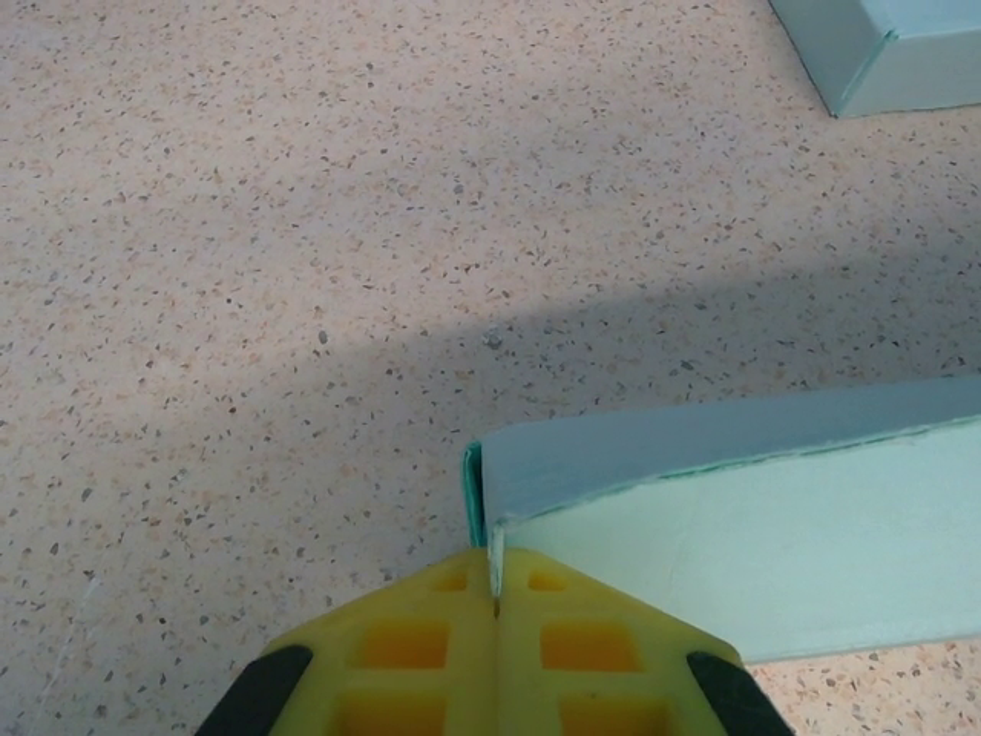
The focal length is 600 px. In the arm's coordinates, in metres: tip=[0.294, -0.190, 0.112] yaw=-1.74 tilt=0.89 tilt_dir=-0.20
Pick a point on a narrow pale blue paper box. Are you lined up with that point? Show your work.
Narrow pale blue paper box: pixel (877, 54)
Going straight down, the gripper lands at: (486, 608)
Offset right in the image ≈ 0.154 m
Offset up in the image ≈ 0.208 m
Image right, in the arm's axes = (cos(yaw), sin(yaw)) = (cos(-1.74), sin(-1.74)) = (-0.168, -0.986)
Image up, in the arm's axes = (-sin(yaw), cos(yaw)) = (0.986, -0.168)
Move = offset right * image right + offset up * image up = 0.154 * (-0.168, -0.986) + 0.208 * (0.986, -0.168) = (0.179, -0.187) m
Goal = tip + move = (0.294, -0.190) + (0.179, -0.187) = (0.473, -0.377) m
Length of the move = sqrt(0.179^2 + (-0.187)^2) = 0.259 m
Lined up (within 0.02 m)? 0.259 >= 0.02, so no
